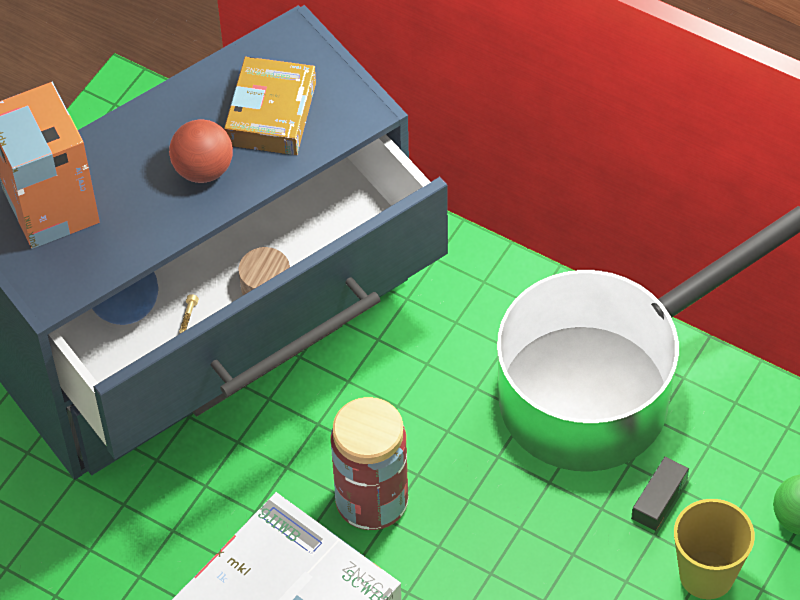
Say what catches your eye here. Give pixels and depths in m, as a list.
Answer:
- jar (369, 463): 2.250 m
- ball (200, 151): 2.223 m

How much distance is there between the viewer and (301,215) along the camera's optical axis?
2392 mm

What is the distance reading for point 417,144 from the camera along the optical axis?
2.884 meters

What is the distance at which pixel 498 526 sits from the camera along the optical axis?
2355 mm

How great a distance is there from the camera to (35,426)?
7.933ft

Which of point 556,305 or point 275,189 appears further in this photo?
point 556,305

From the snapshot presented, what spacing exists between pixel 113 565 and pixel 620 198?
2.439 feet

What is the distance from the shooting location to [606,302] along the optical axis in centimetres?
243.2

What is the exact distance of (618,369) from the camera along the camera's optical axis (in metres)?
2.444

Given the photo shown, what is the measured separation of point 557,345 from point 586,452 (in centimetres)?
14.7

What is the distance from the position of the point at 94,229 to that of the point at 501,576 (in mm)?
495

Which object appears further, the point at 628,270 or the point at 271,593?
the point at 628,270

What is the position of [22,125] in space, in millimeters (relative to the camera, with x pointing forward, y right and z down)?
(2155, -325, -150)

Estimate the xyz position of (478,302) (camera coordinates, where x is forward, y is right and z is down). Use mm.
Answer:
(2496, 78, 2)

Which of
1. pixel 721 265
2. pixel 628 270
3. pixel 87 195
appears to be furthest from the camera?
pixel 628 270

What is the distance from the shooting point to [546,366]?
96.37 inches

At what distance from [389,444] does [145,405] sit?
22.1cm

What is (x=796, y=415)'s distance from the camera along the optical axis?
2.417 meters
